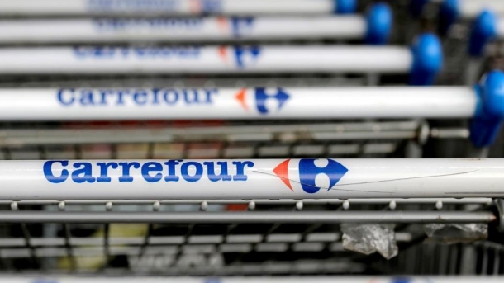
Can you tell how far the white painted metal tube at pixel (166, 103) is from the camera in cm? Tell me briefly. 85.6cm.
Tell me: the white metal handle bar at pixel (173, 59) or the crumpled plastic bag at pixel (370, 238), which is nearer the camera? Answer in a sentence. The crumpled plastic bag is closest.
